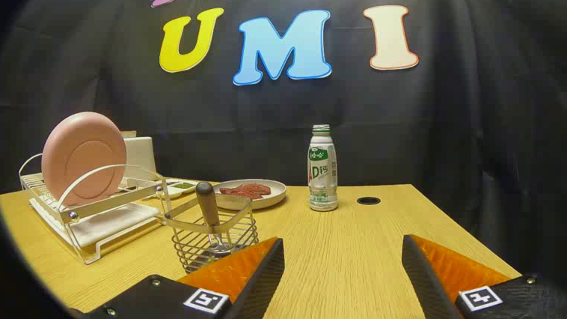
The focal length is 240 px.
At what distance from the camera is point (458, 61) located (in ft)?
2.00

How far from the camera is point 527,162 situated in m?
0.38

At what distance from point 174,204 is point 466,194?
88.0 centimetres

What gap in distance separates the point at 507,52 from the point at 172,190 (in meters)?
1.04

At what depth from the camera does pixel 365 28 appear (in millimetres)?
689

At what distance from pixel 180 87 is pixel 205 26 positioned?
0.30 meters

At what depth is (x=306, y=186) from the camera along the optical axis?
78.0cm

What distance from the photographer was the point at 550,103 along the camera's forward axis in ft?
0.92

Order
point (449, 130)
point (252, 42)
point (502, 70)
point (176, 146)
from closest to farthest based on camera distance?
point (502, 70)
point (449, 130)
point (252, 42)
point (176, 146)

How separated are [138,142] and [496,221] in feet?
3.71

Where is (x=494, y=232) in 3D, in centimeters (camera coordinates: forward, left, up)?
(50.6, -61.0, -27.8)

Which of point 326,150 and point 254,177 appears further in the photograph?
point 254,177

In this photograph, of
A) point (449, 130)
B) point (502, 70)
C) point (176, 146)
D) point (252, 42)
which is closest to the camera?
point (502, 70)

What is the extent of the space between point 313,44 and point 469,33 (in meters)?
0.57

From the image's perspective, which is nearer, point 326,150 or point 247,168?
point 326,150

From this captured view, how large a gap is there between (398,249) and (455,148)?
58.4cm

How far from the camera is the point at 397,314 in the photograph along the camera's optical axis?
0.14 meters

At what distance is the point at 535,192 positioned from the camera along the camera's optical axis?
0.34 metres

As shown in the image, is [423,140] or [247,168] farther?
[247,168]

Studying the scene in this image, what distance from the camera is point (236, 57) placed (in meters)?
0.81

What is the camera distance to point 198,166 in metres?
0.87

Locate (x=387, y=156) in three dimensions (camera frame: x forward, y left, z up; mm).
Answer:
(707, -319, 10)

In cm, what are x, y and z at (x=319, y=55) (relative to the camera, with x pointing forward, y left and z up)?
(73.7, -10.2, 39.4)
